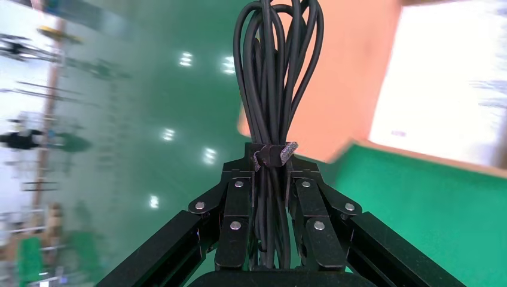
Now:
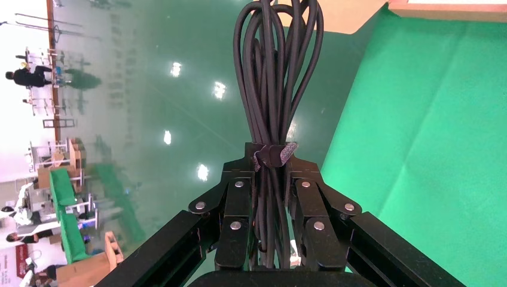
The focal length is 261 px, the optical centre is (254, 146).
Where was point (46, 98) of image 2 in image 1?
[32, 160]
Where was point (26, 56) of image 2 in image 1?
[18, 120]
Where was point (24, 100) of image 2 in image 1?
[7, 163]
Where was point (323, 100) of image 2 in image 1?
hidden
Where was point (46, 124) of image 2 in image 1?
[26, 186]
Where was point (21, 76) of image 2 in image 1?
[11, 139]
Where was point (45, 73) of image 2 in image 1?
[35, 136]
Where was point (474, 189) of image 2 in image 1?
out of view
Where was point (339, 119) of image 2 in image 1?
hidden
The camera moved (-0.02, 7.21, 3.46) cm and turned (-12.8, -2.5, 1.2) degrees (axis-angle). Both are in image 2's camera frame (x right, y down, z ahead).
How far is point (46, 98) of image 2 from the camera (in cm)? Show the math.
Match in image 1: (32, 160)
Lens distortion: small
Corrected for the turn = (32, 160) rotated by (12.8, 2.5, -1.2) degrees = (48, 106)
Shift in y = 106 - 98 = 8 px, too small to triangulate
Depth by eye ≈ 273.4 cm
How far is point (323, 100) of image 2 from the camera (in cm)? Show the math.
Match in image 1: hidden, so can't triangulate
Depth by eye ≈ 44.0 cm
